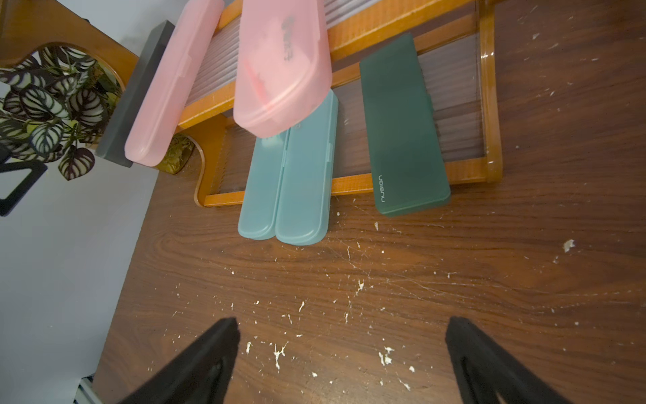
<question>gripper pushed 30cm where it points... still short of the dark green case located at column 407, row 163?</question>
<answer>no</answer>
<question>Could you tell me the side and height adjustment to line the gripper up with the dark green case located at column 407, row 163, in centimeters? A rough figure will do.</question>
<answer>right by 7cm / up by 2cm</answer>
<question>How far forward, along the gripper's axis, is the outer teal case located at column 306, row 188 from the tips of the jaws, in centimeters? A rough figure will do.</question>
<answer>~21cm</answer>
<question>left or right for the outer teal case located at column 306, row 188</question>
<answer>left</answer>
